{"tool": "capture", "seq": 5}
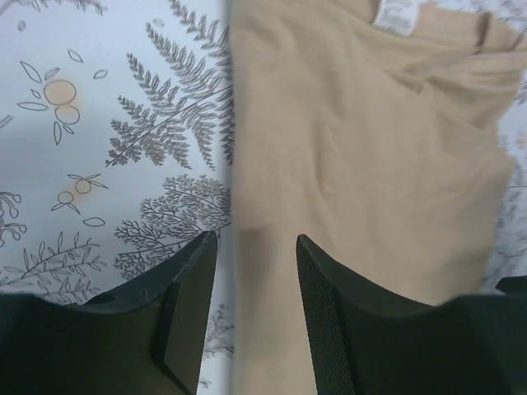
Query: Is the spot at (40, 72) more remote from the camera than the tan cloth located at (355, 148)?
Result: Nope
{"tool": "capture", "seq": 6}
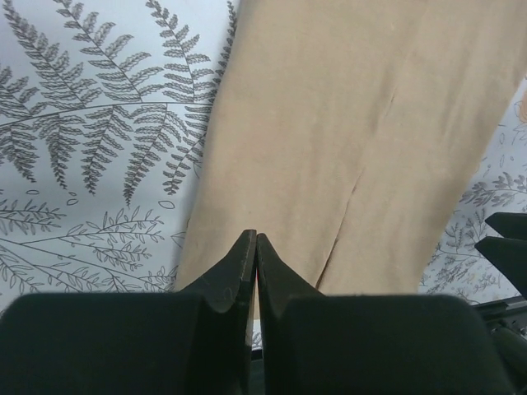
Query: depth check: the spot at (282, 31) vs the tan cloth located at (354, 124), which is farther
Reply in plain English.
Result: Measured from the camera, the farther of the spot at (282, 31) and the tan cloth located at (354, 124) is the tan cloth located at (354, 124).
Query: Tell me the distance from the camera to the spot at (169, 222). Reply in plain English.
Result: Measured from the camera, the spot at (169, 222) is 18.3 centimeters away.
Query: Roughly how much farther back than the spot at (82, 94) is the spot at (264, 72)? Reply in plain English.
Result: Depth-wise, the spot at (264, 72) exceeds the spot at (82, 94) by 2.6 centimeters.
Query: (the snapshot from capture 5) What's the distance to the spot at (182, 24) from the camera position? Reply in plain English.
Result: From the look of it, the spot at (182, 24) is 16.2 centimeters from the camera.
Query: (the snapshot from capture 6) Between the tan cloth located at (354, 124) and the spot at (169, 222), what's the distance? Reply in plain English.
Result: The actual distance between the tan cloth located at (354, 124) and the spot at (169, 222) is close to 12.8 centimeters.
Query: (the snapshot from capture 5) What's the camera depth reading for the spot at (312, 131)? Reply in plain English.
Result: The photo places the spot at (312, 131) at a depth of 19.6 centimeters.
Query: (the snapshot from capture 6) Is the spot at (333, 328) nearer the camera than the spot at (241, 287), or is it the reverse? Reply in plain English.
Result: Depth-wise, of the spot at (333, 328) and the spot at (241, 287), the nearer is the spot at (333, 328).
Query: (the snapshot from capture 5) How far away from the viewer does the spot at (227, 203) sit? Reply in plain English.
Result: Seen from the camera, the spot at (227, 203) lies at a depth of 17.9 centimeters.
